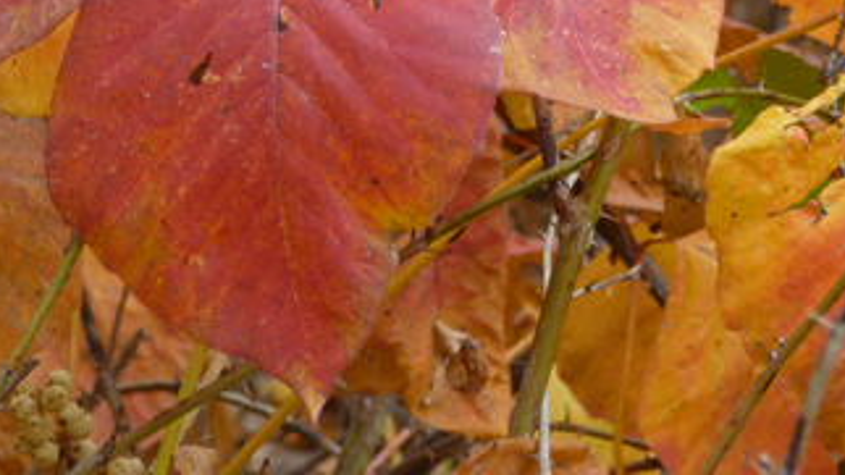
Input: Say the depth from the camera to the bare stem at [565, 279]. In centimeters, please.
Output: It's roughly 53.0 cm from the lens.
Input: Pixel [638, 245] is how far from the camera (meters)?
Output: Roughly 0.686 m from the viewpoint.
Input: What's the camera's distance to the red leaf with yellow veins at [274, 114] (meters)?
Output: 0.417 m, roughly.
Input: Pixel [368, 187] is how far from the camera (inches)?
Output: Roughly 16.4 in from the viewpoint.
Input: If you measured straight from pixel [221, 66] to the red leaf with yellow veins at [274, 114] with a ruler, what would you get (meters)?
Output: The distance is about 0.014 m.
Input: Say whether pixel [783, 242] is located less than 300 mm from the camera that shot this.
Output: No
